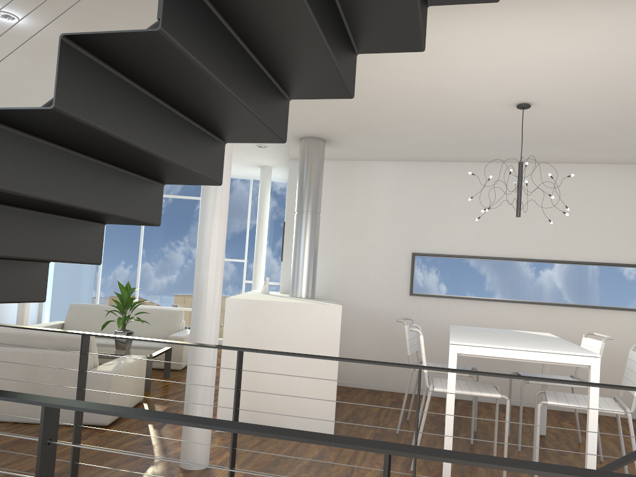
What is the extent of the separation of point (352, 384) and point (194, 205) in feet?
12.9

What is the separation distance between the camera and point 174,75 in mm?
1424

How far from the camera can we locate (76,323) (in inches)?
237

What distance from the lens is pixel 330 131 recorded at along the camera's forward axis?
4.45 metres

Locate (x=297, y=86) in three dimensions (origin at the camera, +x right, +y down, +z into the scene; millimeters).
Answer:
(-70, -580, 1919)

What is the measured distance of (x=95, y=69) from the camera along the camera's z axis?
4.40ft

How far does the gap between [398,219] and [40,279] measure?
3628 mm

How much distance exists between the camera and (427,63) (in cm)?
296

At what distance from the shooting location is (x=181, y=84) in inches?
58.7

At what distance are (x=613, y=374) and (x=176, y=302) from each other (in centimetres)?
556

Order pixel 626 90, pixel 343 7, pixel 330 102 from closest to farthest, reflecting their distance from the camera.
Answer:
pixel 343 7 → pixel 626 90 → pixel 330 102

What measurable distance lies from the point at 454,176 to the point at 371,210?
2.77ft

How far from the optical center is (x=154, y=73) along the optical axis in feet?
4.66

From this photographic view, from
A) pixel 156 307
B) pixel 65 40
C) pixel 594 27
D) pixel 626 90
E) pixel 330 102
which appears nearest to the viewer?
pixel 65 40

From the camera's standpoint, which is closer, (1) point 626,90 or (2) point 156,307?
(1) point 626,90

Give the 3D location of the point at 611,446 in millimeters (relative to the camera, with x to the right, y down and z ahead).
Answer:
(2008, 1323, 3767)

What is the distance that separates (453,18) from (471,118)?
4.87 feet

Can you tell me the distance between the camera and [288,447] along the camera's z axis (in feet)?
10.7

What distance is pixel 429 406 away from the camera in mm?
4650

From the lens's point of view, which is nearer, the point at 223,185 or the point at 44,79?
the point at 223,185

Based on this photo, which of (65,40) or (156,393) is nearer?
(65,40)

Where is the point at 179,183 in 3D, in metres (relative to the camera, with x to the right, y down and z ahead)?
(-0.53, -0.27, 2.12)

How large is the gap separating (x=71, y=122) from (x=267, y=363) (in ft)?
7.98
